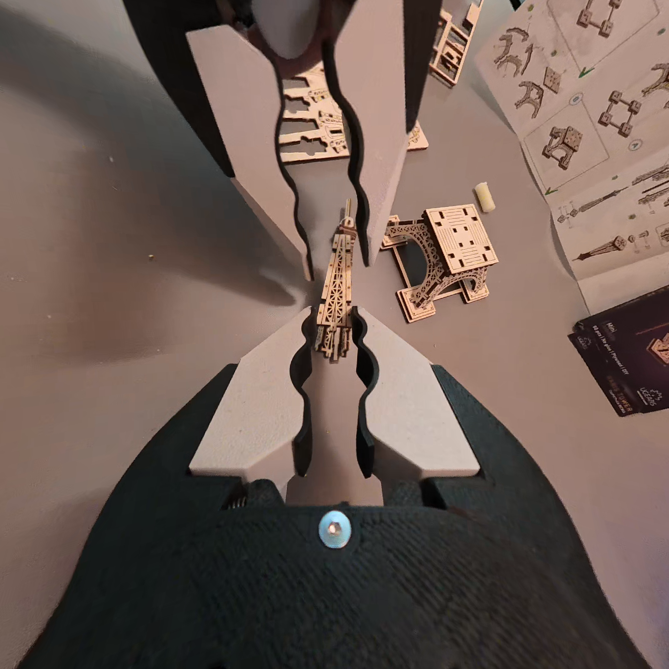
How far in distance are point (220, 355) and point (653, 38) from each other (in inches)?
15.94

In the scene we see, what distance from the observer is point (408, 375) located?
0.090 metres

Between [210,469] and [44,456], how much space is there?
127 mm

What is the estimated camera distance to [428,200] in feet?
0.790

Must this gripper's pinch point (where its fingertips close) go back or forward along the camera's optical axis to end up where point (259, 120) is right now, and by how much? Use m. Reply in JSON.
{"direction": "back", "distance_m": 0.049}

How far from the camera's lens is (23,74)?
161mm

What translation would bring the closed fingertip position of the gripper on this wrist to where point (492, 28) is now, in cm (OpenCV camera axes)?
(18.5, -34.5, 17.7)

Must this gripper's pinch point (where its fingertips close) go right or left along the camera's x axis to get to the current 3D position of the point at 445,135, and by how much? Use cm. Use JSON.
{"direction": "right", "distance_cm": 10.5}

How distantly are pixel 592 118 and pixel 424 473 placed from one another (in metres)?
0.365

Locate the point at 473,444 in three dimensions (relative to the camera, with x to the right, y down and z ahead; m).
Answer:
(0.034, 0.027, 0.069)

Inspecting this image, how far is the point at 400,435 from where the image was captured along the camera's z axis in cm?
7.1

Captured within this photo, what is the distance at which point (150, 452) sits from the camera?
0.066 meters

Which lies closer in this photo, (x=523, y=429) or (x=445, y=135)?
(x=523, y=429)

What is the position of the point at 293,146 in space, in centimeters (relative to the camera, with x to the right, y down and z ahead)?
(-3.1, -14.0, 20.9)

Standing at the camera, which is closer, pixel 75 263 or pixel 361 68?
pixel 361 68

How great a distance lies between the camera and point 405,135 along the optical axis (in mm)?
115

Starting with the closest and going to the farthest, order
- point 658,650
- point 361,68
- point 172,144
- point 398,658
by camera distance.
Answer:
point 398,658 < point 361,68 < point 172,144 < point 658,650

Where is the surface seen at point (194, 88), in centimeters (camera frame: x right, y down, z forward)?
(-4.7, -8.3, 9.5)

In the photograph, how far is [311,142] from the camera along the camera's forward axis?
0.215 metres

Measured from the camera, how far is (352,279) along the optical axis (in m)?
0.201

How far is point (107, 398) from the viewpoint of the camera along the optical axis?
5.57 inches

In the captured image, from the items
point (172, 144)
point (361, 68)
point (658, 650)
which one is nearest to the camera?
point (361, 68)

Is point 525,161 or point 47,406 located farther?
point 525,161

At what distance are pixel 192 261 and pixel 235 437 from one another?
0.135m

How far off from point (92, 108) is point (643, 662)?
0.963 feet

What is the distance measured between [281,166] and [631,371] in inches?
12.82

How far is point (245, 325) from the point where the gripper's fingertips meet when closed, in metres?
0.058
